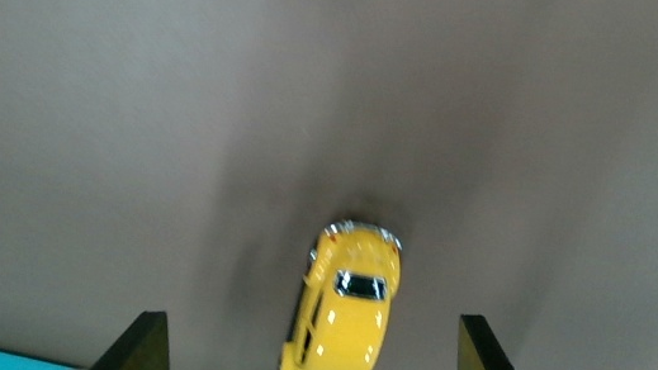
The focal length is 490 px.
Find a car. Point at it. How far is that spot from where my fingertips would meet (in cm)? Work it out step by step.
Where the fingertips would meet: at (315, 324), depth: about 16.4 cm
Car: at (330, 354), depth: about 23.0 cm
Forward = object depth - fingertip depth = 23.0 - 16.4 = 6.6 cm
Right of the fingertips: about 0.3 cm
Down from the fingertips: about 3.9 cm
Straight-line distance = sqrt(forward^2 + right^2 + down^2) = sqrt(6.6^2 + 0.3^2 + 3.9^2) = 7.7 cm
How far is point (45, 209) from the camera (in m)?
0.236
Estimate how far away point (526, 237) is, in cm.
27.4
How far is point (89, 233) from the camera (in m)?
0.242
